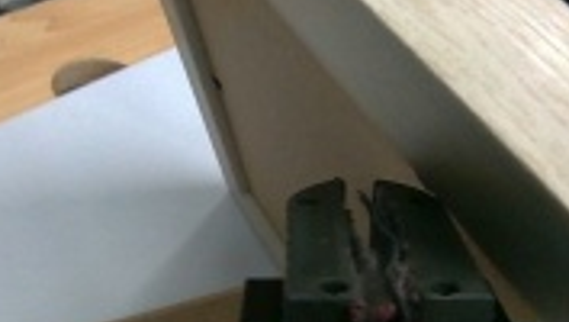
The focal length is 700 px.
Input: In terms of distance to the camera, which is greater: the spot at pixel (4, 191) or the spot at pixel (27, 62)?
Output: the spot at pixel (27, 62)
Input: In terms of distance to the camera, which is greater: the spot at pixel (184, 236) or the spot at pixel (319, 27)?
Output: the spot at pixel (184, 236)
Input: In terms of distance to the camera, which is greater: the spot at pixel (56, 62) or the spot at pixel (149, 133)?
Output: the spot at pixel (56, 62)
Input: For this image, determine the depth of the spot at pixel (461, 207).
Output: 0.100 m
